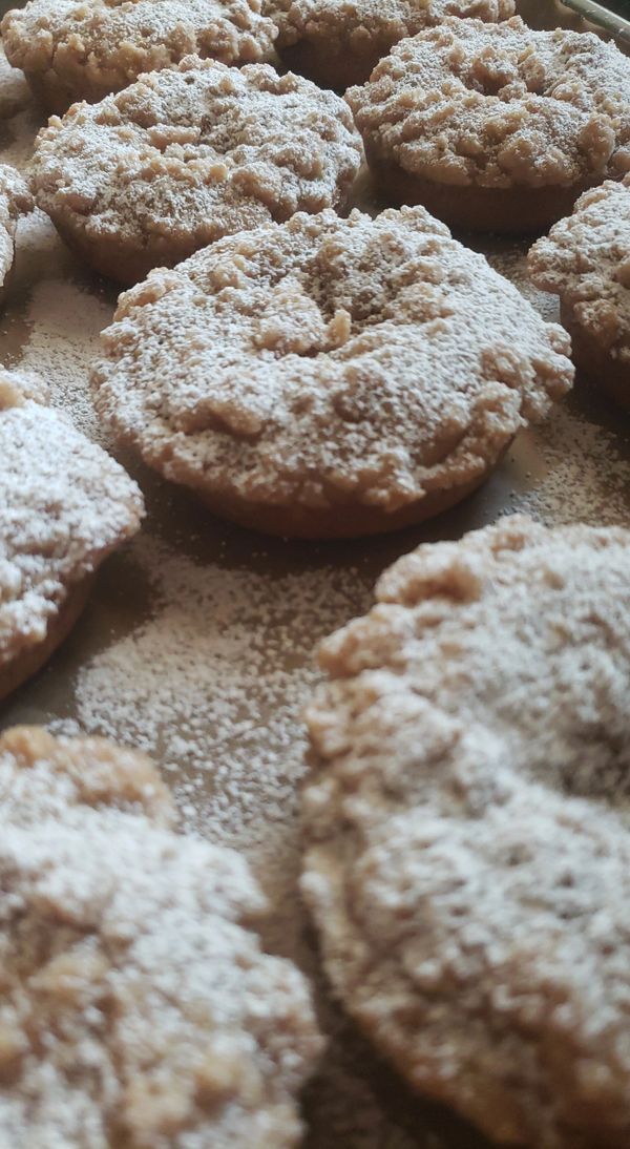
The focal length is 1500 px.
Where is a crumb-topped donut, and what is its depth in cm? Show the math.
Position in the image: (328, 374)
Edge pixels: (93, 383), (569, 363)
Span in the image = sqrt((569 - 93)^2 + (383 - 363)^2) = 476 px
Real span ≈ 8.8 cm
Depth = focal length * real span / span in the image = 1500 * 8.8 / 476 = 27.7 cm
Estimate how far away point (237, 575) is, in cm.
27.7
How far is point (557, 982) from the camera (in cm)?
20.4
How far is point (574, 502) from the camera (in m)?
0.291
